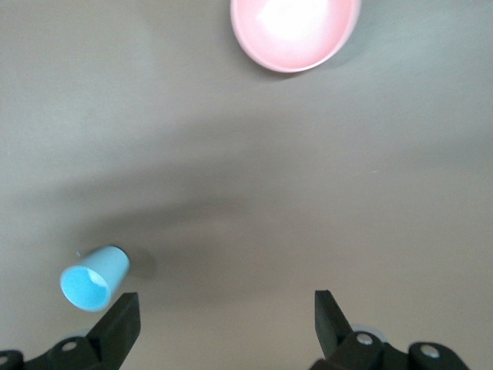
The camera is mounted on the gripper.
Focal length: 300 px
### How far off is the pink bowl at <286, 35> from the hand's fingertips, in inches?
I estimate 12.7 in.

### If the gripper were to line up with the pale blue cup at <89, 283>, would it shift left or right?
That's left.

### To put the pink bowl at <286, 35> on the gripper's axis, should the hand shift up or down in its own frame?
Go up.

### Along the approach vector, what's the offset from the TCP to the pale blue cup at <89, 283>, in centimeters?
29.8 cm ahead.

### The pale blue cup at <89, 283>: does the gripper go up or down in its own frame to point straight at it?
The gripper should go down.

